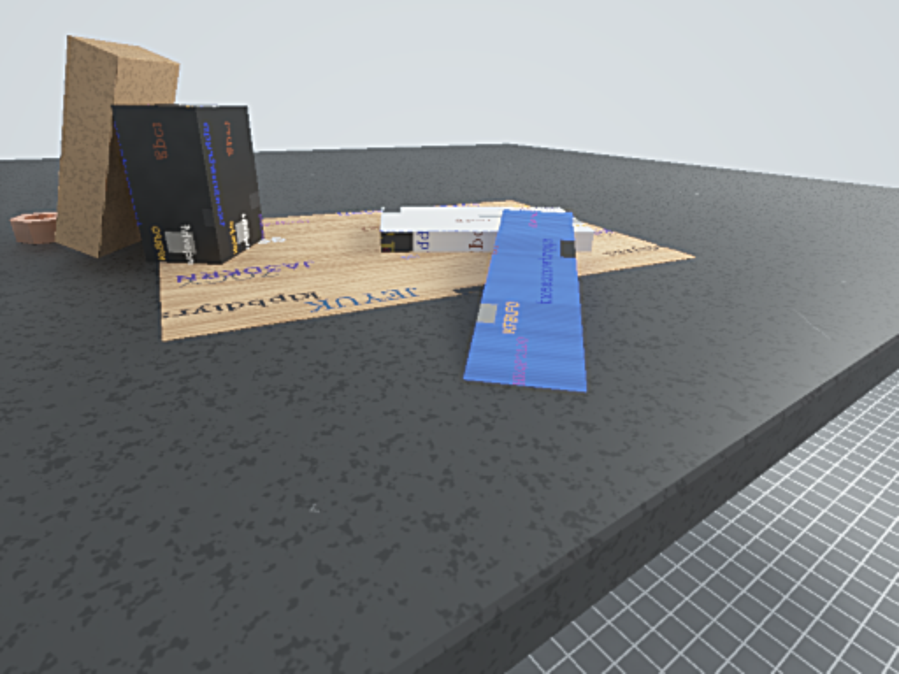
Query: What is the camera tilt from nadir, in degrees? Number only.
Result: 65
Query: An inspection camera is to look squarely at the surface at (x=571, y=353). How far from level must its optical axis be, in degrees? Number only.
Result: 80
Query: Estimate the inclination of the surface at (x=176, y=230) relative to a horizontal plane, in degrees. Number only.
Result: 90
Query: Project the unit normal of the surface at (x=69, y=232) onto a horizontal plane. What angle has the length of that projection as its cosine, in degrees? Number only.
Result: 0
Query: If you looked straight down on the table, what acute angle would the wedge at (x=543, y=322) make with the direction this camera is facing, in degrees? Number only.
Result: 9
